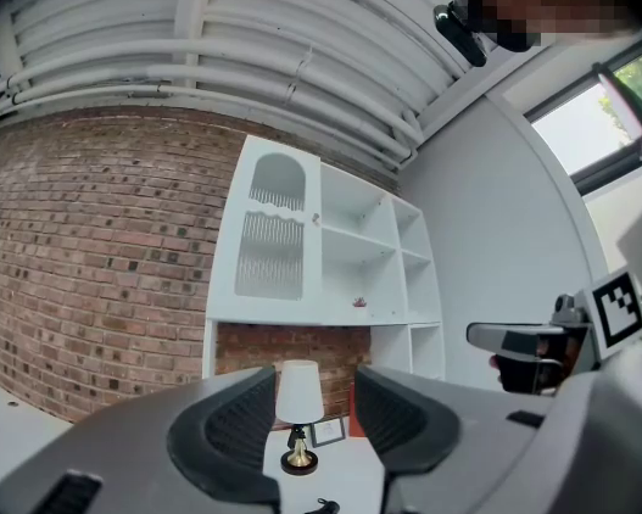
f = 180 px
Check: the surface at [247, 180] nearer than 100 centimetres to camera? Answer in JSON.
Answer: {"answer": true}
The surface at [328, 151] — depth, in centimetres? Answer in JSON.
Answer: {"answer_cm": 136.5}
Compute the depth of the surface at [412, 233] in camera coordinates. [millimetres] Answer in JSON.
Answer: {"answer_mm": 1075}
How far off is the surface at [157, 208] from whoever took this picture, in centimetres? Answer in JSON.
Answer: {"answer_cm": 66.6}
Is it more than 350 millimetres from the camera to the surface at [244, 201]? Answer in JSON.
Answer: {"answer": true}
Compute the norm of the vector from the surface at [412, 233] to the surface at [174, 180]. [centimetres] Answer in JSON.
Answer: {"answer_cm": 134.1}
